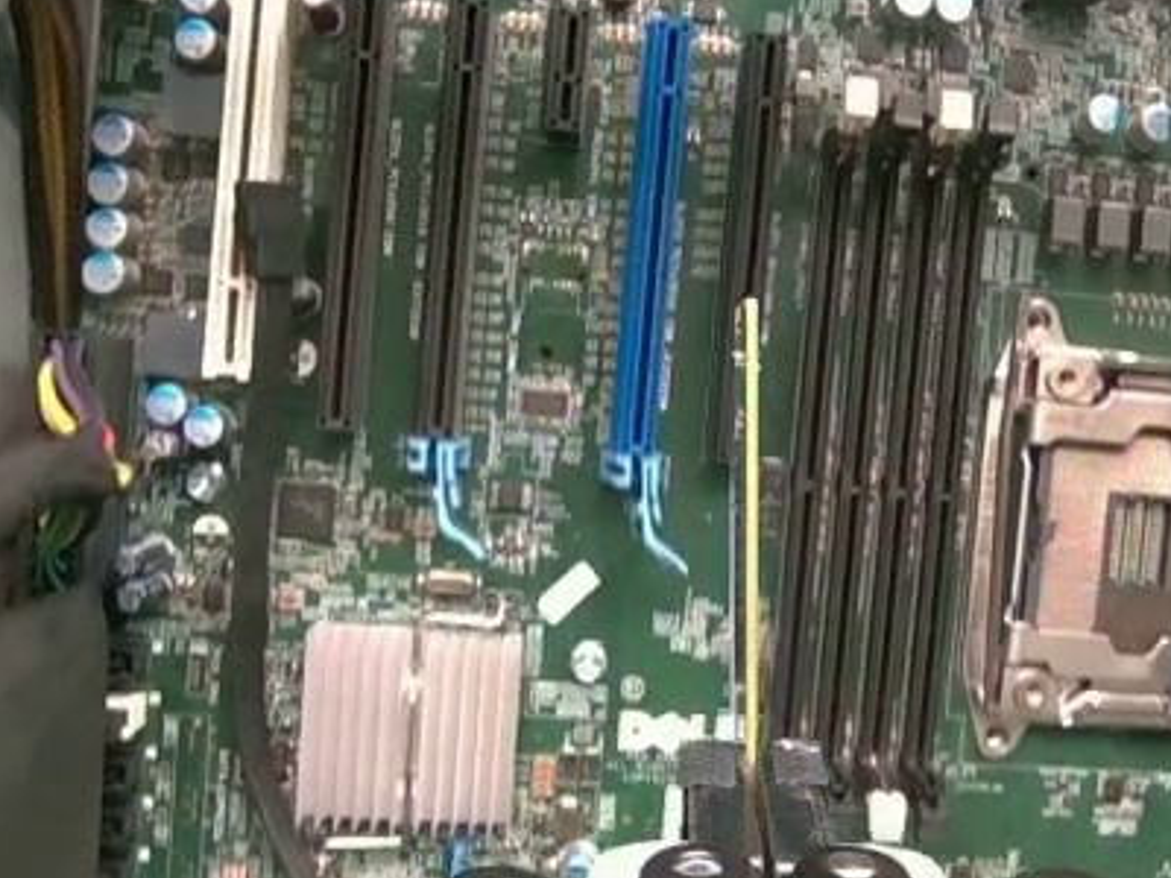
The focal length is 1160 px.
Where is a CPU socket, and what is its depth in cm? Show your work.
Position in the image: (1134, 481)
Edge pixels: (1121, 726), (1144, 358)
Span in pixels = √((1144 − 1121)² + (726 − 358)²) = 369 px
Physical span ≈ 8.3 cm
Depth = focal length × physical span / span in pixels = 1160 × 8.3 / 369 = 26.1 cm
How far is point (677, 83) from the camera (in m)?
0.23
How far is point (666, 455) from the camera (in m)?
0.25
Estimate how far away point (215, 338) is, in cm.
22.4
